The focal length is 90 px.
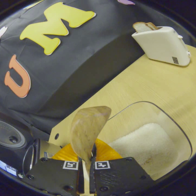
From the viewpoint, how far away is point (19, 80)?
16.08 inches

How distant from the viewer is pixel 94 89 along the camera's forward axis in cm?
53.5

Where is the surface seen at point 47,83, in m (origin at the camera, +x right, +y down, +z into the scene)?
(-0.281, -0.104, 0.450)

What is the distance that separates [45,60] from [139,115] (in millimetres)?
495

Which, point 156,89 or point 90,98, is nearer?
point 156,89

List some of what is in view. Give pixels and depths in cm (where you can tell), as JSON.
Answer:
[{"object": "white toaster", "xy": [163, 44]}, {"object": "wooden spoon", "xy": [89, 129], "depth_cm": 7.9}]

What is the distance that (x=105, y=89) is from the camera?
0.471 m

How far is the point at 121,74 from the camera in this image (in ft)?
1.545

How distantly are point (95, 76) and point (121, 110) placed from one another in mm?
265

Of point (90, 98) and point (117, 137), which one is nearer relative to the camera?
point (117, 137)

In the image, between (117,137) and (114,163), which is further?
(117,137)

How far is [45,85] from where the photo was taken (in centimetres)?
45.6

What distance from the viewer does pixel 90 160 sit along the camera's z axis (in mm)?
77

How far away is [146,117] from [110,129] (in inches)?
4.89

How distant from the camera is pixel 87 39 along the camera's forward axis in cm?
32.5

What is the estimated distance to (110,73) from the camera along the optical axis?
1.555 feet

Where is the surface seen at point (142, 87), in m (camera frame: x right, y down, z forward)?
(0.168, -0.050, 0.309)

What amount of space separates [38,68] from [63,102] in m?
0.301
